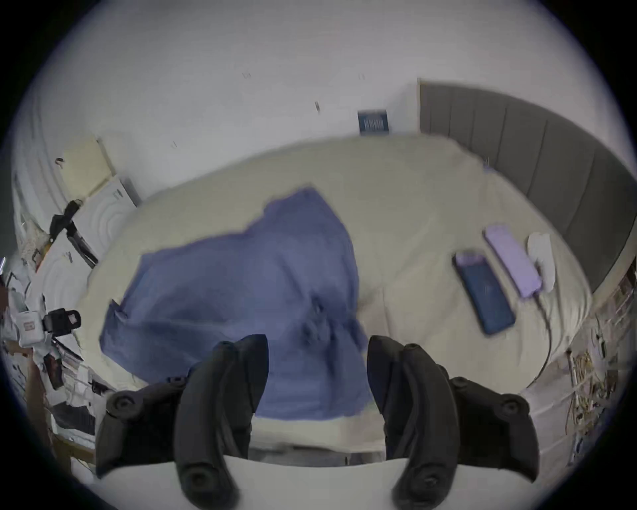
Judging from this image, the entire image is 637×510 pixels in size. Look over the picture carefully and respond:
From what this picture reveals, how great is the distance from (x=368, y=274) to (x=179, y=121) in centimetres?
139.1

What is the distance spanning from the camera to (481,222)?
301 millimetres

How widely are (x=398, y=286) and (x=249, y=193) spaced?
1.695 feet

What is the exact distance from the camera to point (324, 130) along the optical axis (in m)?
0.942

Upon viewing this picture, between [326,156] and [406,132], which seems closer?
[326,156]

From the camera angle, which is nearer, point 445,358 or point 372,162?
point 445,358

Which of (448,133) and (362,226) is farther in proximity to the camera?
(448,133)

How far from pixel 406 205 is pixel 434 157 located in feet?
1.074

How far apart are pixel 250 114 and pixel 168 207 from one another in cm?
67.6

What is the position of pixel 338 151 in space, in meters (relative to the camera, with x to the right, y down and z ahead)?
(0.084, -0.426, 0.698)

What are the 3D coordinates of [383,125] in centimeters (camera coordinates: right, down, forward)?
(38.3, -77.0, 90.6)

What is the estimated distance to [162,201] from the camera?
2.769ft

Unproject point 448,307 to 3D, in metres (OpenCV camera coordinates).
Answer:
(0.191, 0.077, 0.229)

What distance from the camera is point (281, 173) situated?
0.627 m

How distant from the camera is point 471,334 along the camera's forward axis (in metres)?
0.194

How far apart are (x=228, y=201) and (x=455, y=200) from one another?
647 millimetres

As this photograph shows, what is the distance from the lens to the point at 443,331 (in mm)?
209

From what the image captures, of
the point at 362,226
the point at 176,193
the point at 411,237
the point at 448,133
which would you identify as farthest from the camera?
the point at 176,193

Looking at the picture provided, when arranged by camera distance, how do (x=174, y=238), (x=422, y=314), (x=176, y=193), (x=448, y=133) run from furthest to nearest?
(x=176, y=193)
(x=448, y=133)
(x=174, y=238)
(x=422, y=314)

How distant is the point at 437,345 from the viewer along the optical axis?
0.200 m

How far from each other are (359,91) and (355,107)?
10.5cm

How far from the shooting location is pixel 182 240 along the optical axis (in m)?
0.454

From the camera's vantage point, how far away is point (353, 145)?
72.8 centimetres
